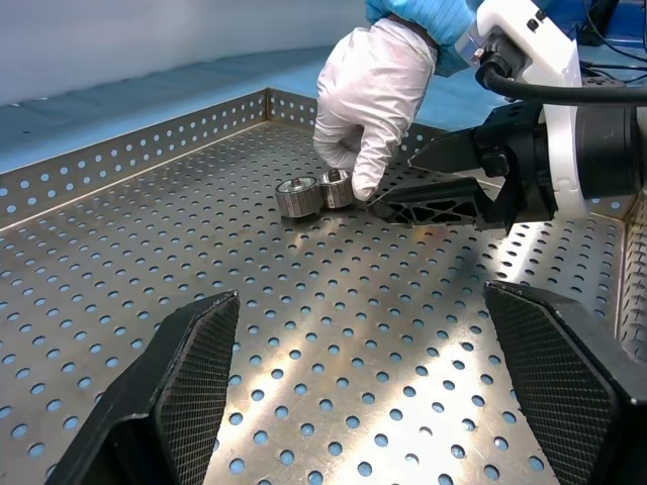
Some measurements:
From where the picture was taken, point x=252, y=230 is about 11.7 inches away.
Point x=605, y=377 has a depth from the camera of 2.5 inches.
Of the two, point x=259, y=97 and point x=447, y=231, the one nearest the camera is point x=447, y=231.
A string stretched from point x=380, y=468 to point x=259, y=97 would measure 16.3 inches.
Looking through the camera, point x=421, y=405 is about 7.4 inches away.
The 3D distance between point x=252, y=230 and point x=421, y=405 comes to 6.8 inches.
